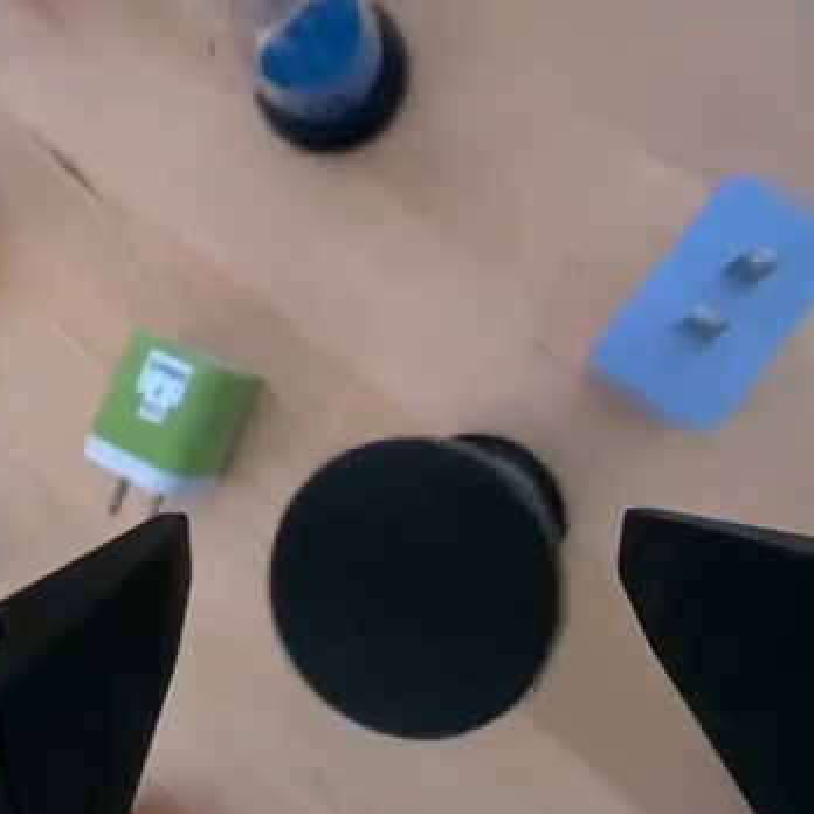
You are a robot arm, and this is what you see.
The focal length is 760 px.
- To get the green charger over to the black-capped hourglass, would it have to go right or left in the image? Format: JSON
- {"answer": "right"}
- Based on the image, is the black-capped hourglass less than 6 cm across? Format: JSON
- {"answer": true}
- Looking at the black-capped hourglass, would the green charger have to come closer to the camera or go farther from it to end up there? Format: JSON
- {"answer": "closer"}
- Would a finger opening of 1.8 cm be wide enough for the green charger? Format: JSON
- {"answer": false}
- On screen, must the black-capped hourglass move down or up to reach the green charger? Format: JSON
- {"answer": "up"}
